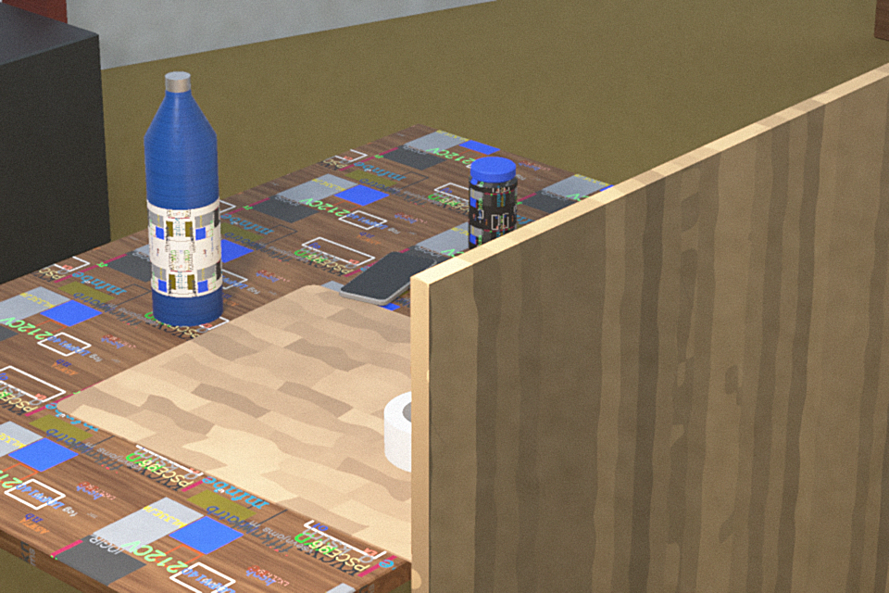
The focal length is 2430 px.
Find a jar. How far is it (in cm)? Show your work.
Position in the image: (492, 200)
Opposite edges: (468, 203), (515, 203)
Apparent size = 515 - 468 = 47 px
Actual size ≈ 6.1 cm
Distance from the camera = focal length × actual size / apparent size = 2430 × 6.1 / 47 = 315.4 cm
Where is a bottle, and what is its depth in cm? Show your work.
Position in the image: (183, 209)
Opposite edges: (177, 71), (189, 325)
Apparent size = √((189 - 177)² + (325 - 71)²) = 254 px
Actual size ≈ 31.7 cm
Distance from the camera = focal length × actual size / apparent size = 2430 × 31.7 / 254 = 303.3 cm
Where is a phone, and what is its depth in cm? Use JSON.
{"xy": [386, 278], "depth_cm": 310.5}
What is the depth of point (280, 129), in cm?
543.8
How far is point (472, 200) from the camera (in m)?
3.167
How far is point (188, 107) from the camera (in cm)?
290.7
